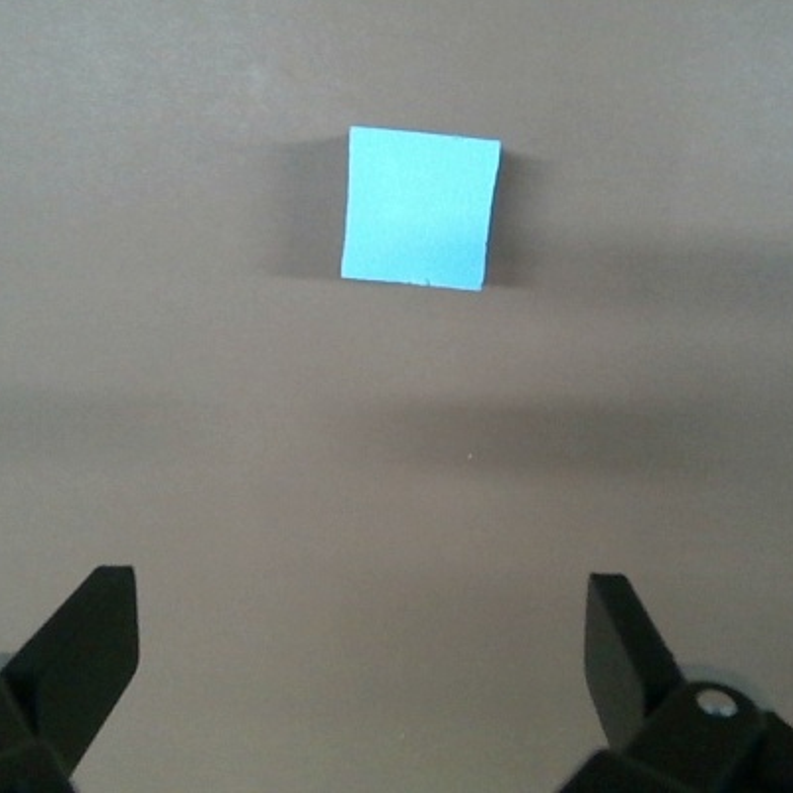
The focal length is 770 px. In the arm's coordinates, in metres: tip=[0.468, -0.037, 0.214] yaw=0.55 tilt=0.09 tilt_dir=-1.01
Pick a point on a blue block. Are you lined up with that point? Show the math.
Blue block: at (419, 186)
Where the gripper would land: (389, 372)
Gap right in the picture ≈ 0.015 m
Gap up in the picture ≈ 0.090 m
Picture right, in the arm's axes = (cos(yaw), sin(yaw)) = (cos(0.55), sin(0.55)) = (0.853, 0.523)
Picture up, in the arm's axes = (-sin(yaw), cos(yaw)) = (-0.523, 0.853)
Move = gap right × picture right + gap up × picture up = 0.015 × (0.853, 0.523) + 0.090 × (-0.523, 0.853) = (-0.034, 0.085) m
Target = tip + move = (0.468, -0.037) + (-0.034, 0.085) = (0.434, 0.048) m
Distance to move = √((-0.034)² + 0.085²) = 0.092 m
Lined up (within 0.02 m)? 0.092 ≥ 0.02, so no
